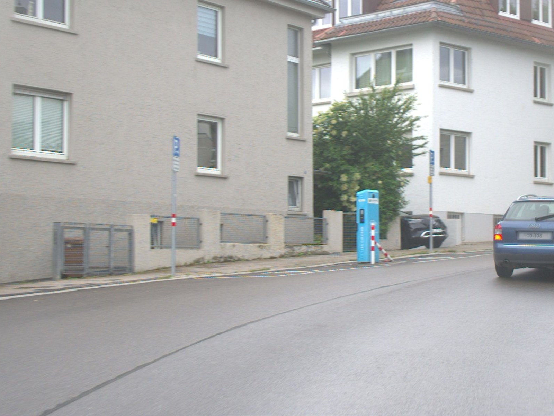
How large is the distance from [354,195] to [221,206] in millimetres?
5675

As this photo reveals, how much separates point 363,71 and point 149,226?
17.6 metres

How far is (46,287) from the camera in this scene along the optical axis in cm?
2205

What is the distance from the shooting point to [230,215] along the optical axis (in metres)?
30.4

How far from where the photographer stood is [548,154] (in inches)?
1768

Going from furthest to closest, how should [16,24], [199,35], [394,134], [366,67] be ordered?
[366,67] > [394,134] > [199,35] > [16,24]

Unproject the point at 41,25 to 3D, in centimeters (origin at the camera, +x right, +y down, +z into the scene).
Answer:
(-528, -404, 2653)

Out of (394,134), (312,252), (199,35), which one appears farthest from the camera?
(394,134)

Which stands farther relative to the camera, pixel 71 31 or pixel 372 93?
pixel 372 93

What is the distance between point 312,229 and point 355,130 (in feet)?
13.2

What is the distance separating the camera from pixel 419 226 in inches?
1459

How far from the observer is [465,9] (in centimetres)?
4134

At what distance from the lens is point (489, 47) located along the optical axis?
42220mm

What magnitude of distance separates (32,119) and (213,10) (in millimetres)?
7221

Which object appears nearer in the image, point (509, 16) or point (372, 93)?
point (372, 93)

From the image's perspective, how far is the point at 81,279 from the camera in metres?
24.4

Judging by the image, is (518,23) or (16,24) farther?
(518,23)

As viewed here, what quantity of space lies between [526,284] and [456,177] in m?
21.4

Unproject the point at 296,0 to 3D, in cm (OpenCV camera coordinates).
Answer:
(56, -590, 3395)

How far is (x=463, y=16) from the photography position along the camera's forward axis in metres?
40.9

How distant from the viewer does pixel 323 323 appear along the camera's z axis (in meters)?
13.6

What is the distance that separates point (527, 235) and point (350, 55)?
24.9 meters

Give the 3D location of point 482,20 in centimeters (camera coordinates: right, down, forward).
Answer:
(722, -654, 4169)
